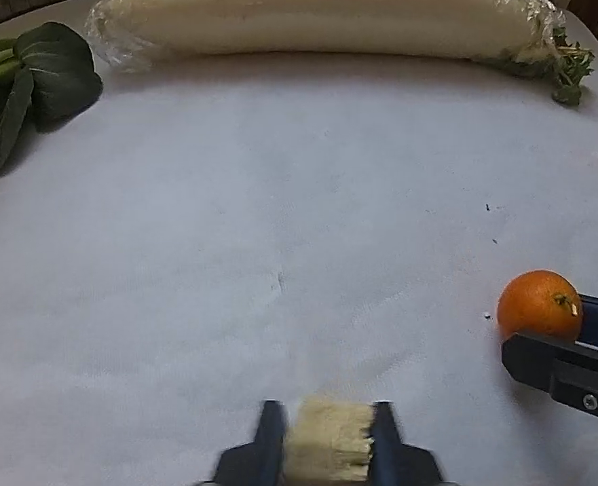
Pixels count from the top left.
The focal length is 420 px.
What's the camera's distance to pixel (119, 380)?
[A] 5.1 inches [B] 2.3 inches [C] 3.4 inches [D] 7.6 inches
A
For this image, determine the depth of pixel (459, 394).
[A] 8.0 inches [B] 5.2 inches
B
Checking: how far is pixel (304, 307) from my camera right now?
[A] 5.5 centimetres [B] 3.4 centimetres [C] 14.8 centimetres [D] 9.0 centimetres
C
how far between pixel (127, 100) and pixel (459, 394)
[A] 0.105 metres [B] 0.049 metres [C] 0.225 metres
C
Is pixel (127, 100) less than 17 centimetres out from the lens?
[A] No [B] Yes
A
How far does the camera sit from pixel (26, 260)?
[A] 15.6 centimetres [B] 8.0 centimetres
A
